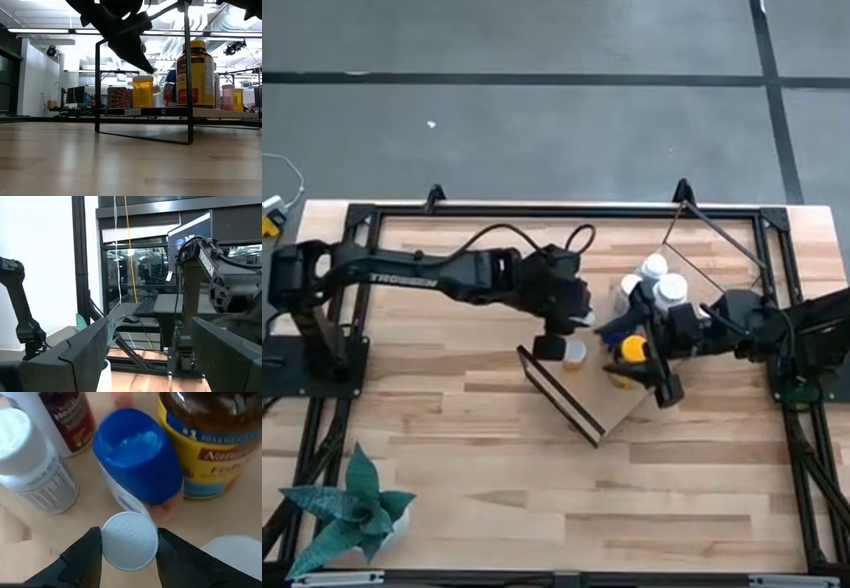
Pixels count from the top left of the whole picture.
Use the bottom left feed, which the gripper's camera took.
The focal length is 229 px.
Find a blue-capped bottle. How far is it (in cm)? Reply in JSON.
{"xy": [136, 454], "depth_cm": 13.4}
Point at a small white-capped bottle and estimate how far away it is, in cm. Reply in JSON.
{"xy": [128, 540], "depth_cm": 9.8}
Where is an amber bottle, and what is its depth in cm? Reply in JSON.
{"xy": [229, 430], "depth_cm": 12.5}
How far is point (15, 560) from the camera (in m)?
0.266
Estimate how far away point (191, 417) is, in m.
0.128
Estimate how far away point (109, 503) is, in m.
0.223
